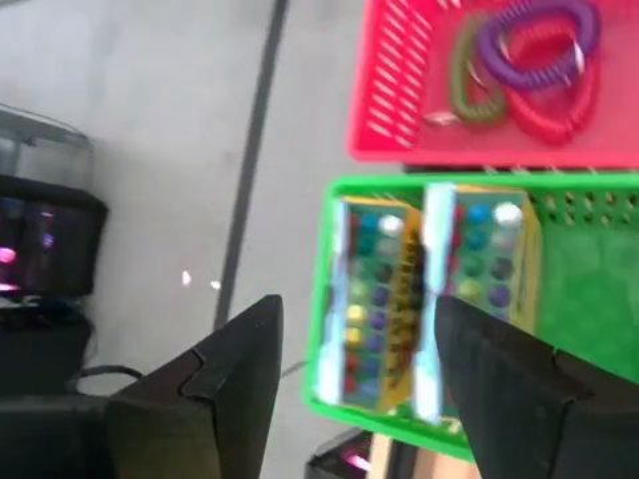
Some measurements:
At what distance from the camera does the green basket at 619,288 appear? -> approx. 7.4 in
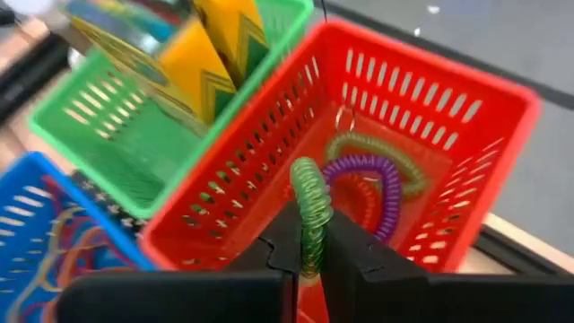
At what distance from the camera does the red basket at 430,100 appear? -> approx. 6.1 in
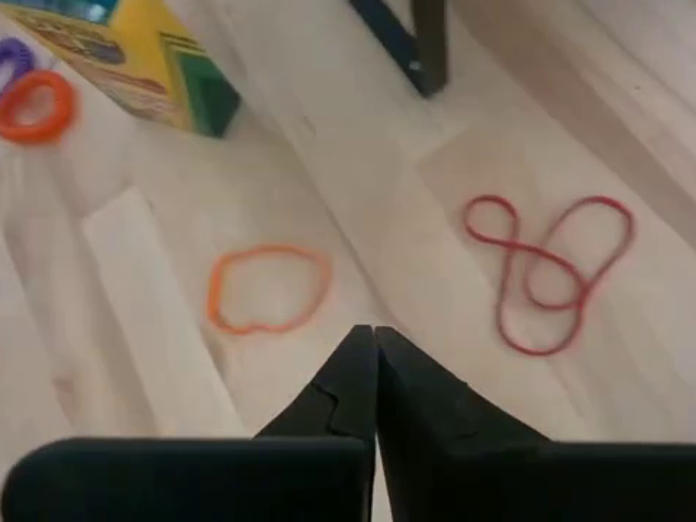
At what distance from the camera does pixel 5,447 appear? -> approx. 10.2 in
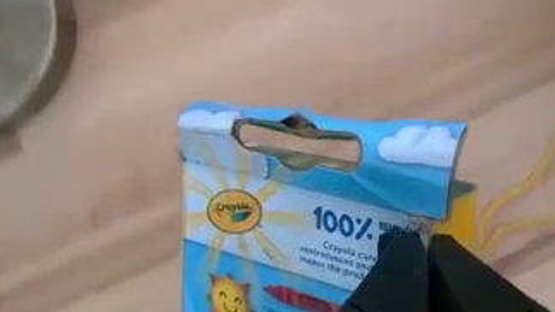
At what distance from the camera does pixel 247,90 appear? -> approx. 10.1 in
